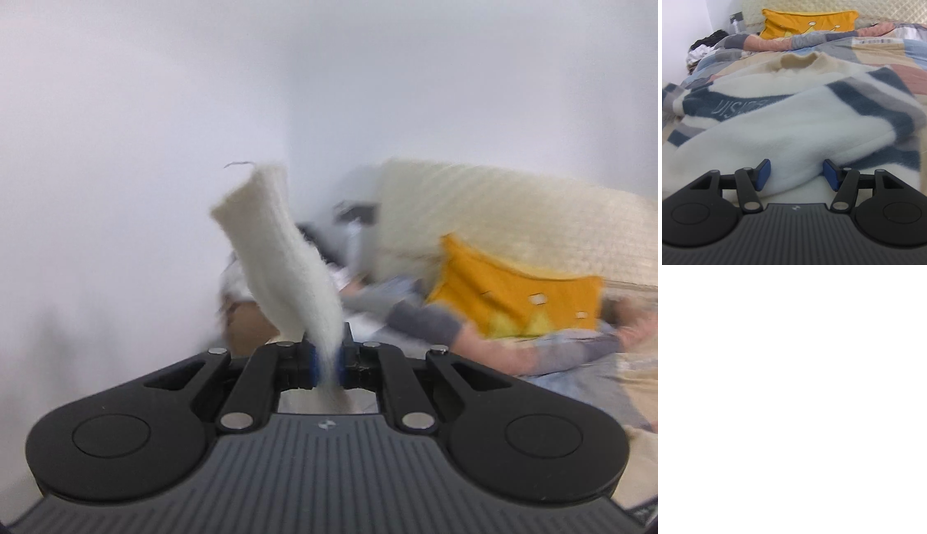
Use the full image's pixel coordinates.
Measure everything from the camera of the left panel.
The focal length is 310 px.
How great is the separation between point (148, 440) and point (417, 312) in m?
0.70

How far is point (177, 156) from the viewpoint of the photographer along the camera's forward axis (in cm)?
81.7

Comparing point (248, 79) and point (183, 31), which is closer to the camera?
point (183, 31)

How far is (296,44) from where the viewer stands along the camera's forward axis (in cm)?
123.6

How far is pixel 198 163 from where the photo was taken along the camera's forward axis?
0.90 meters

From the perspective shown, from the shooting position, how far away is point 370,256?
4.094 ft

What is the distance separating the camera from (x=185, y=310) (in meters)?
0.91

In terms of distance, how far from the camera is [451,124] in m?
1.10

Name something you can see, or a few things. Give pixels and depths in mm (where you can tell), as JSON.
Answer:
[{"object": "quilted headboard", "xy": [514, 209], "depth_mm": 964}, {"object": "cream sleeve cuff", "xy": [284, 263]}, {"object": "cardboard box", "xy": [247, 332], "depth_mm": 1069}]

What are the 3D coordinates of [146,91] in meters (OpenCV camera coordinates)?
(-0.502, -0.460, 0.653)

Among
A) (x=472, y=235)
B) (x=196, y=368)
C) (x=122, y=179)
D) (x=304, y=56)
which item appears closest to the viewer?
(x=196, y=368)

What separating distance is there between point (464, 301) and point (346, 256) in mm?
546

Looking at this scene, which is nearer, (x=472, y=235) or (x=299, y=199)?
(x=472, y=235)

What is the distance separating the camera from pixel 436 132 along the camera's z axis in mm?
1126

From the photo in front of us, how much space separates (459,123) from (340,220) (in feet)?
2.17

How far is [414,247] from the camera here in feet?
3.69

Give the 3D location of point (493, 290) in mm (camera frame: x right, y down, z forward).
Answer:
(511, 98, 859)

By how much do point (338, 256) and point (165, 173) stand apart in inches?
30.35
